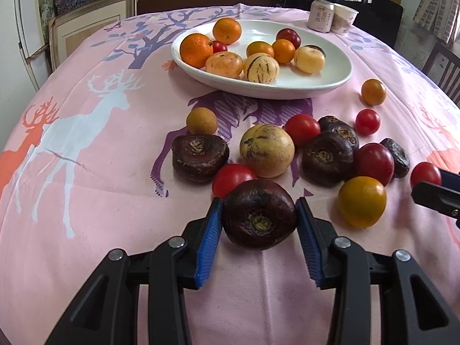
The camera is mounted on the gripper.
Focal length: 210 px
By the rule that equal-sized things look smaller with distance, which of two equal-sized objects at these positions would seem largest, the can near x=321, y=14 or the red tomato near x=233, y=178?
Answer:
The red tomato
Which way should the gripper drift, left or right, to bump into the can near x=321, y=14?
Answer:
Right
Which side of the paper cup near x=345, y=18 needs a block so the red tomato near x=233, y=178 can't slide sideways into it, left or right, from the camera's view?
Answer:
Left
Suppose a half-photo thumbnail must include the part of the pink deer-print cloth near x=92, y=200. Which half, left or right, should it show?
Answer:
Left
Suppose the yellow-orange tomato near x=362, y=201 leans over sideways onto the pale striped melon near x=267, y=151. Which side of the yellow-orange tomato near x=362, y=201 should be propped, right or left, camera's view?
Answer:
Left
